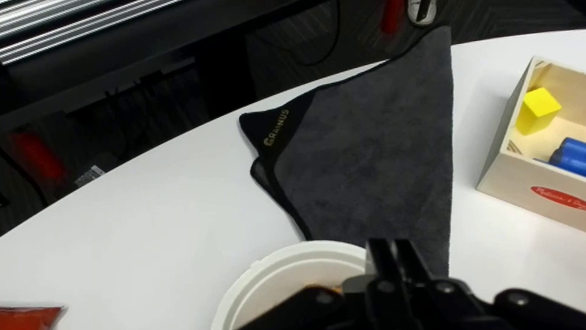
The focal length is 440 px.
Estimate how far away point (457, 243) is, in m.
0.399
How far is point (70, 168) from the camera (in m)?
1.360
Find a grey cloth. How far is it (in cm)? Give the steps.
Location: (353, 143)
Edges: (257, 149), (451, 151)
Size in pixels = sqrt((451 - 257)^2 + (151 - 149)^2) = 194 px
Actual size: about 19.0 cm
Distance from the camera = focal length * actual size / size in pixels = 440 * 19.0 / 194 = 43.1 cm
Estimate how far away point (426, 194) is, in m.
0.409
